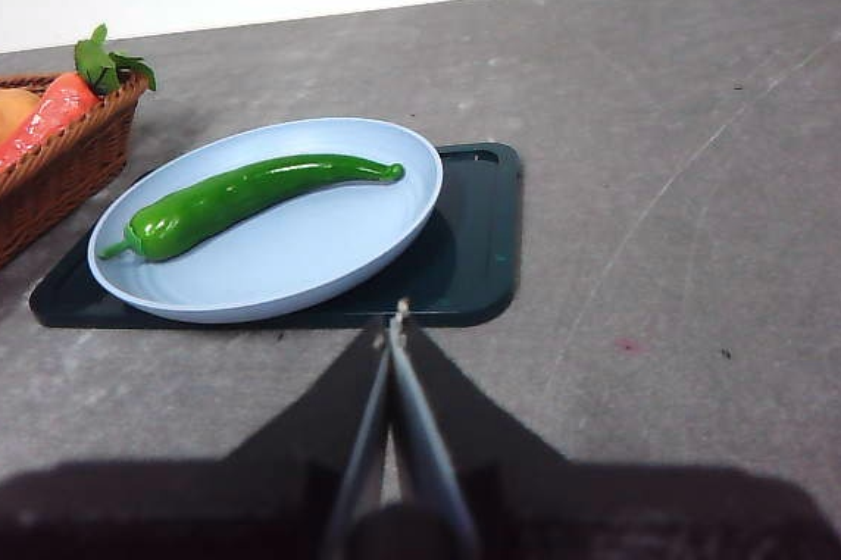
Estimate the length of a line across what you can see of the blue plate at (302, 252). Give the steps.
Real span ≈ 18.7 cm
Opposite edges: (96, 279), (439, 165)
Apparent span = sqrt((439 - 96)^2 + (279 - 165)^2) = 361 px
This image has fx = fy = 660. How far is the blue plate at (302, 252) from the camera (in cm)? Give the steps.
Depth = focal length * real span / apparent span = 660 * 18.7 / 361 = 34.2 cm
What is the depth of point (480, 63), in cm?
56.6
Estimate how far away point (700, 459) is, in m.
0.230
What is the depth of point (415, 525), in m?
0.100
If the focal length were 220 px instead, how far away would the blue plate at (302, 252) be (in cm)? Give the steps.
Depth = focal length * real span / apparent span = 220 * 18.7 / 361 = 11.4 cm
